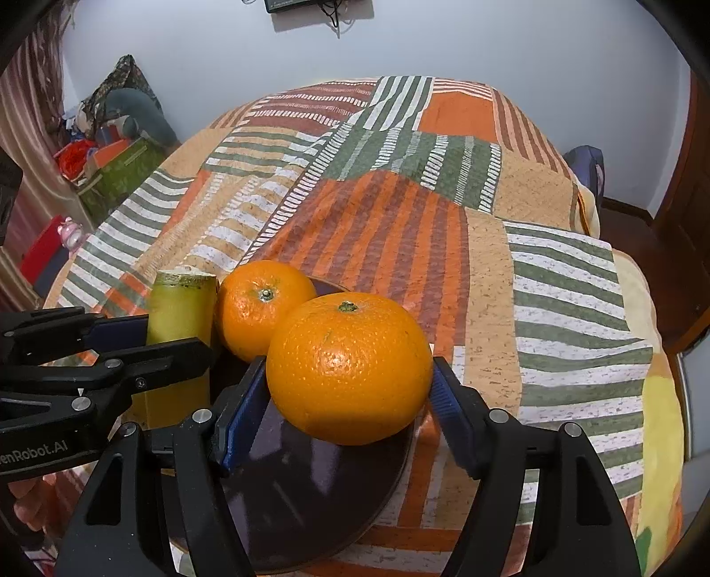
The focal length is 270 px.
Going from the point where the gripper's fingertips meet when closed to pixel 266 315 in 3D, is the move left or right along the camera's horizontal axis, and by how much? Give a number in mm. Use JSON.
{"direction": "left", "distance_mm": 42}

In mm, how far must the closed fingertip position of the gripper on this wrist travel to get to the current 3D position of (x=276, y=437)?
57

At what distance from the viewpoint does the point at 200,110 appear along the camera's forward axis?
1.023 metres

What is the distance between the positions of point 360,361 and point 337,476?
0.239 feet

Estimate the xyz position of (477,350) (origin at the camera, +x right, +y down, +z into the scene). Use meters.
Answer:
(0.075, 0.032, 0.142)

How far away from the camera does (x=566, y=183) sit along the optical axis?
25.6 centimetres

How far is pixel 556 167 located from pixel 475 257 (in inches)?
10.16

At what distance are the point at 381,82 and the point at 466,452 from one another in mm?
568

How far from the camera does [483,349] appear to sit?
0.465ft

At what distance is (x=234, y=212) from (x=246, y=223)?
0.73 inches

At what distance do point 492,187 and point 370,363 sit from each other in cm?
27.9

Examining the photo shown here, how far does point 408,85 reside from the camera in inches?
15.60

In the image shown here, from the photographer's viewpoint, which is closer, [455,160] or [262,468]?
[262,468]

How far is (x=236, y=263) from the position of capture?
228 millimetres

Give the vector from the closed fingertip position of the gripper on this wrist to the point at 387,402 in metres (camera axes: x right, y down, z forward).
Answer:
(0.012, -0.002, -0.047)

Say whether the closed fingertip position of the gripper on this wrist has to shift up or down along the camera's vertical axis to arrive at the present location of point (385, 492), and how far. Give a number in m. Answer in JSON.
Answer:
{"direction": "down", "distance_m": 0.048}

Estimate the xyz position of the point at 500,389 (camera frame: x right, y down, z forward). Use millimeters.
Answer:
(80, 49, 121)

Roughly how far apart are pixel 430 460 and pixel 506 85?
133.9 cm

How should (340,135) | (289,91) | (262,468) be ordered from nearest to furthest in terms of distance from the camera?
(262,468) < (340,135) < (289,91)

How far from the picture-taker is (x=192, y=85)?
35.39 inches

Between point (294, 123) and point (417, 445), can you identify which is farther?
point (294, 123)

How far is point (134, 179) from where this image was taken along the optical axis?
1.000 meters

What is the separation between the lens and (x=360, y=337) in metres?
0.088

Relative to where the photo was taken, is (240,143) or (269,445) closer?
(269,445)

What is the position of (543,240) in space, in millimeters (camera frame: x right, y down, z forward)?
(166, -46, 185)

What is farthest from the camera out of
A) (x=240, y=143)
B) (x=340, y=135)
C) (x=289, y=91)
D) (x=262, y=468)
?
(x=289, y=91)

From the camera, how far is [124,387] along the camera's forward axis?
69 mm
